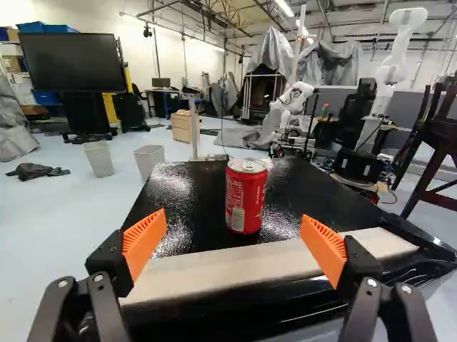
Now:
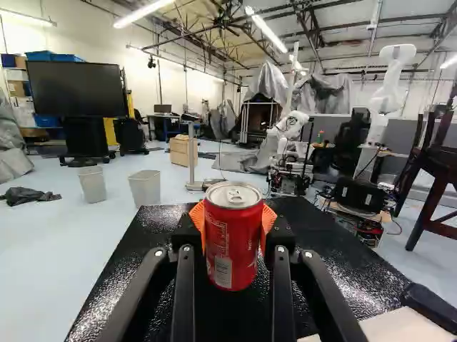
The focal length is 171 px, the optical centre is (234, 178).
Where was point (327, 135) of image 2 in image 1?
[331, 109]
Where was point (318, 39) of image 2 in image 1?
[328, 2]
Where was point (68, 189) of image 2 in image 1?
[75, 165]
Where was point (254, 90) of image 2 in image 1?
[257, 61]
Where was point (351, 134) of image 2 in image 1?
[356, 106]
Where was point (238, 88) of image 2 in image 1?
[240, 59]
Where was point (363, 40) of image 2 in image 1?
[376, 4]
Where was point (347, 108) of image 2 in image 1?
[354, 80]
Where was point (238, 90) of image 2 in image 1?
[240, 61]
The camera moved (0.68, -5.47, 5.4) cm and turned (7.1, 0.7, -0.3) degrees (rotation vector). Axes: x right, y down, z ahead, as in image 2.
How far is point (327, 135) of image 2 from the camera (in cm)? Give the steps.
Same point in image 1: (331, 109)
Lens distortion: small
With the camera's turn undone = (331, 109) rotated by (-7.1, -0.7, 0.3) degrees = (325, 133)
Disparity in x = 325 - 327 = -2 px, too small to triangulate
Depth ≈ 297.5 cm
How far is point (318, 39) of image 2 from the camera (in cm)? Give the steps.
Same point in image 1: (328, 2)
Lens distortion: too large to triangulate
Depth ≈ 603.8 cm
